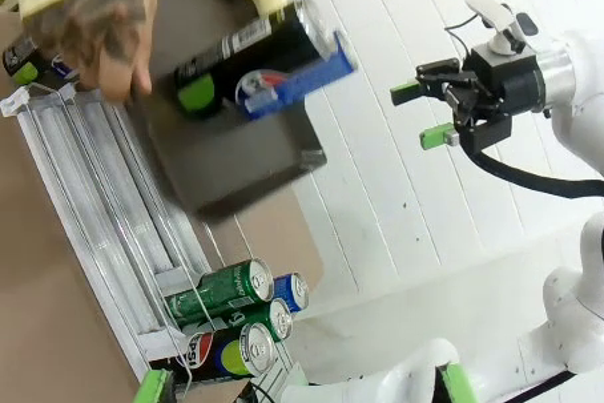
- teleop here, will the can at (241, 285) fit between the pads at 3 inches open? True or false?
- true
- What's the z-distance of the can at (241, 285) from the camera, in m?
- Approximately 0.518 metres.
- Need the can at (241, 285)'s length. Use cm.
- Best guess, 12.8 centimetres.
